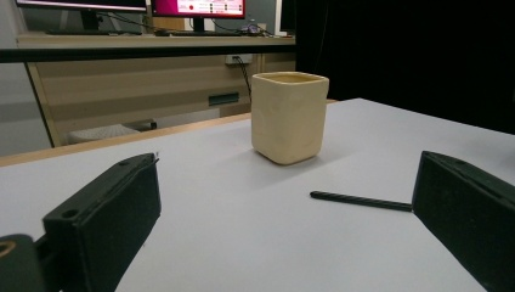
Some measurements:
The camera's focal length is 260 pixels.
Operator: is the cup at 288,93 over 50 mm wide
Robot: yes
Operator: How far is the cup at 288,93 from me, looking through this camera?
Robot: 305 mm
